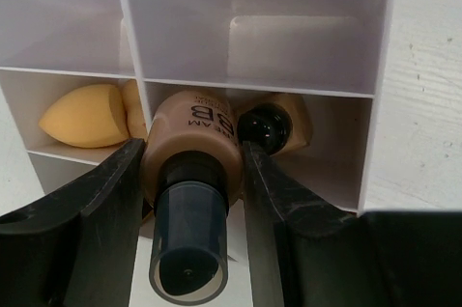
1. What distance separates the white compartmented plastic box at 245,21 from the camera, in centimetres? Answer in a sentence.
From the viewpoint of this photo, the white compartmented plastic box at 245,21 is 26.1 cm away.
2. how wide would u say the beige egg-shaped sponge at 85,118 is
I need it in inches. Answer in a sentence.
The estimated width of the beige egg-shaped sponge at 85,118 is 1.5 in.
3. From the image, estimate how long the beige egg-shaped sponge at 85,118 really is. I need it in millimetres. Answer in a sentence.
In real life, the beige egg-shaped sponge at 85,118 is about 52 mm long.
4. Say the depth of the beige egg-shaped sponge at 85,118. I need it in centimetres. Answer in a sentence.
From where the picture was taken, the beige egg-shaped sponge at 85,118 is about 22.7 cm away.
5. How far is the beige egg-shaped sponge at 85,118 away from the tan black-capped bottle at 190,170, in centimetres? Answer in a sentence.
The Euclidean distance from the beige egg-shaped sponge at 85,118 to the tan black-capped bottle at 190,170 measures 13.0 cm.
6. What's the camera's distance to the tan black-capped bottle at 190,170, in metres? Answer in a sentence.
From the lens, the tan black-capped bottle at 190,170 is about 0.117 m away.
